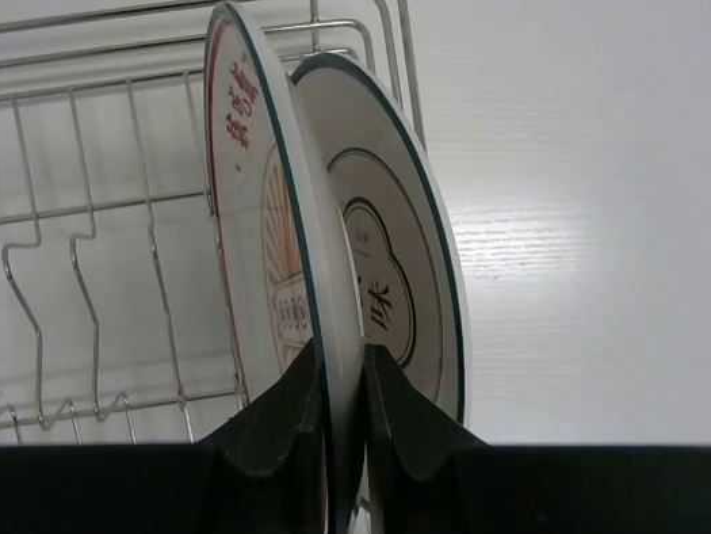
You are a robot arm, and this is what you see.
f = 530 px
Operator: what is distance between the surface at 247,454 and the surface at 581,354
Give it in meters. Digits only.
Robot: 0.294
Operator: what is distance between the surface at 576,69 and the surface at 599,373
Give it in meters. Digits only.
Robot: 0.181
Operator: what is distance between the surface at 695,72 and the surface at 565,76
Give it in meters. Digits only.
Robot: 0.079
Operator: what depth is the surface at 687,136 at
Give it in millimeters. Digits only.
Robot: 316
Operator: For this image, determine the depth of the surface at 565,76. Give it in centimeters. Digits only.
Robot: 30.9
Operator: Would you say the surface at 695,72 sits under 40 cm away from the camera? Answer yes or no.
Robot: yes
